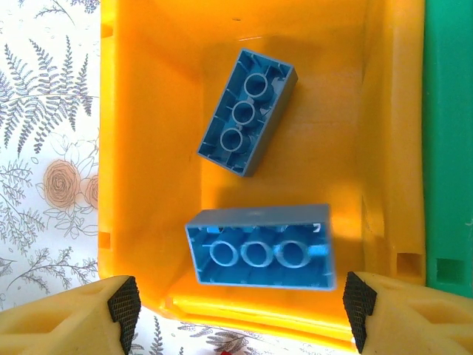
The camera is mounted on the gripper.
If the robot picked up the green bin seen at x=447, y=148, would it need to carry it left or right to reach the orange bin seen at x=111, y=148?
left
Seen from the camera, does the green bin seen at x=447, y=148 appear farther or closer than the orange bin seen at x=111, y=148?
closer
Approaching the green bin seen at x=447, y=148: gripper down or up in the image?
up
